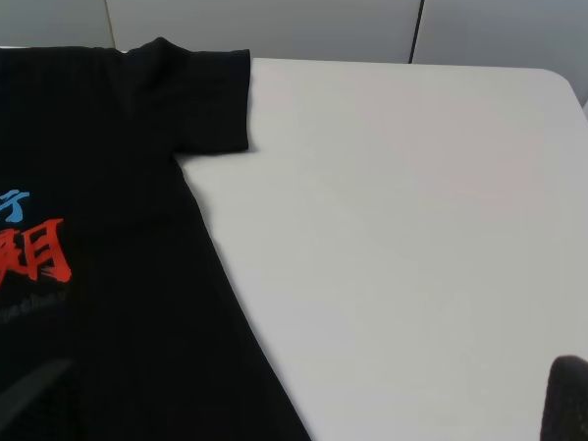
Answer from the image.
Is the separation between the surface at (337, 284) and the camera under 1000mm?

Yes.

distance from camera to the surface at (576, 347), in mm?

Maybe 423mm.

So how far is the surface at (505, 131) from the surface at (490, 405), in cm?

Close to 30.1cm.

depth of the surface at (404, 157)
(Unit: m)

Close to 0.558m.

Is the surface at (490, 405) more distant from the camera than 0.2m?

Yes.

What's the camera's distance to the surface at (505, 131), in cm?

It's 59.1cm away.

